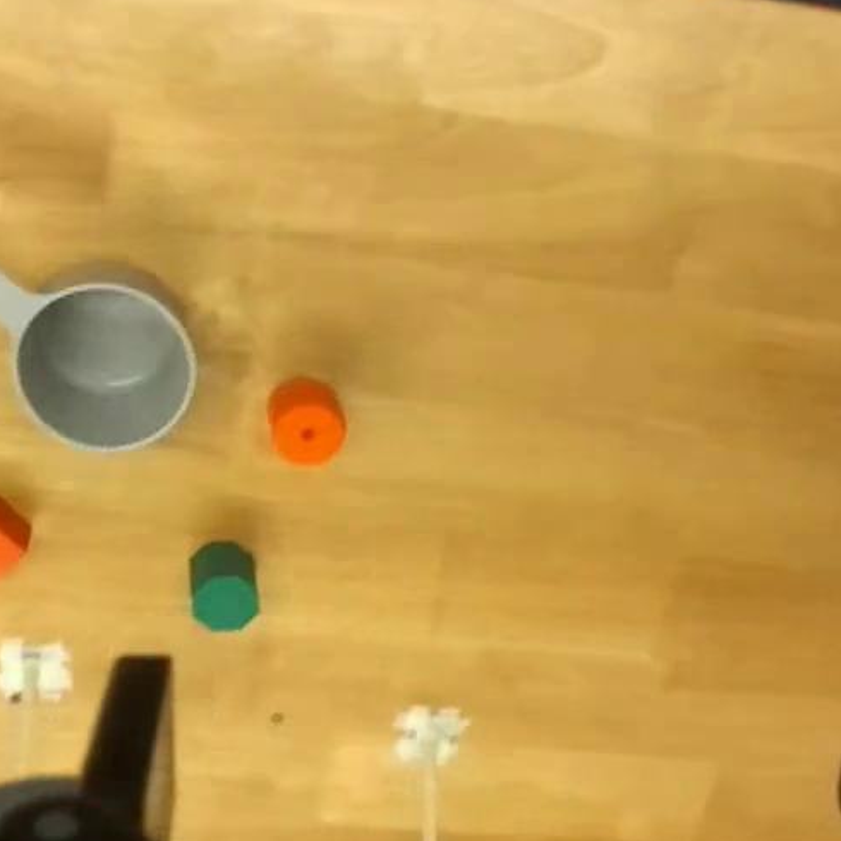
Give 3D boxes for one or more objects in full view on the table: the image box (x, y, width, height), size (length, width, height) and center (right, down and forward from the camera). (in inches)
orange cylinder block: [268, 378, 79, 89]; [1.4, 1.3, 1.7]; [-2.5, -0.1, 25.9] in

